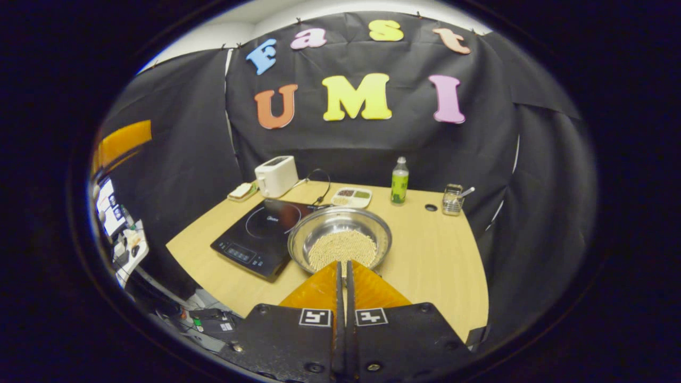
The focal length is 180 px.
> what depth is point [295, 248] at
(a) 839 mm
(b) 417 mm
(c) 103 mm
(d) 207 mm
(b) 417 mm
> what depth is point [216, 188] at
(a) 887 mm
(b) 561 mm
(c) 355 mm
(a) 887 mm
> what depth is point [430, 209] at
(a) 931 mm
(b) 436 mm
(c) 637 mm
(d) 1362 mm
(c) 637 mm
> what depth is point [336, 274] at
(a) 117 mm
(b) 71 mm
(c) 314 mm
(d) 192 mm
(a) 117 mm
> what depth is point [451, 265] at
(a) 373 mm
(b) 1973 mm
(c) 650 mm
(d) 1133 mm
(a) 373 mm
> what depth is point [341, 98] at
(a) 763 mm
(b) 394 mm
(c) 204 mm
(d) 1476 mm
(a) 763 mm
